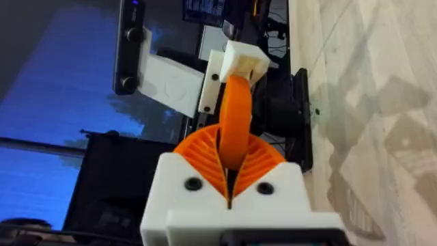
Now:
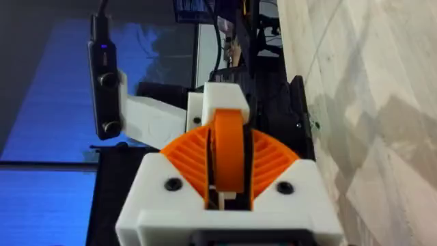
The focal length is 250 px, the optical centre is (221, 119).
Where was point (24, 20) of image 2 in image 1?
out of view
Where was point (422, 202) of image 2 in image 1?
[410, 165]
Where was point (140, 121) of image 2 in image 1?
[157, 79]
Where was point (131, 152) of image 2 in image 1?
[122, 141]
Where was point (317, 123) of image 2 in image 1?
[317, 110]
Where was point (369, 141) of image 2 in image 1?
[367, 119]
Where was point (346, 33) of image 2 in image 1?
[354, 26]
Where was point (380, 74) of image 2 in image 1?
[383, 58]
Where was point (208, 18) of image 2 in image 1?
[215, 20]
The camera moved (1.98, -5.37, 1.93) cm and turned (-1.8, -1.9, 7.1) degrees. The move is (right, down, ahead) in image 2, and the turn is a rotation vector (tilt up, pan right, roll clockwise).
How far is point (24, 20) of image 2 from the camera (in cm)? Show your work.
In image 1: out of view, so can't triangulate
Depth by eye ≈ 251.4 cm
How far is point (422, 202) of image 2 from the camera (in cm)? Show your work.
In image 1: (410, 165)
Lens distortion: small
With the camera's turn undone = (410, 165) rotated by (1.8, 1.9, -7.1) degrees = (426, 133)
Parallax in y = 133 − 202 = -69 px
Pixels from centre = 133 − 119 = 14 px
Depth = (focal length × move down − pixels from centre × move ahead) ÷ parallax = (250 × (-5.37) − 14 × 1.93) ÷ (-69) = (-1342.5 − 27.02) ÷ (-69) = -1369.52 ÷ (-69) = 19.8 cm
